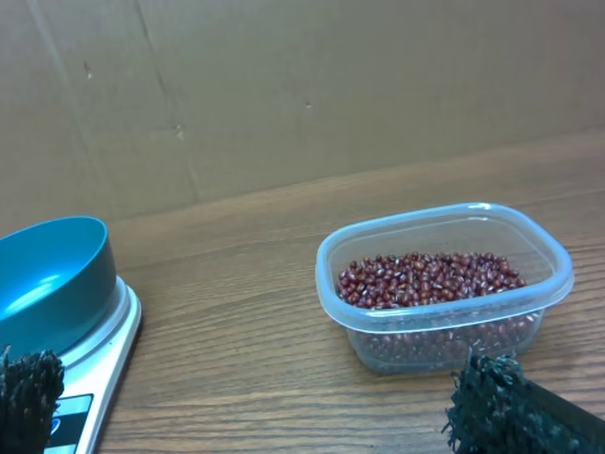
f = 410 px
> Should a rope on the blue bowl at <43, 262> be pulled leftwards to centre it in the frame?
no
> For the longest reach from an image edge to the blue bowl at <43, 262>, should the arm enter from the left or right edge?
right
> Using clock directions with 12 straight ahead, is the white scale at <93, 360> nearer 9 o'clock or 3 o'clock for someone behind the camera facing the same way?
9 o'clock
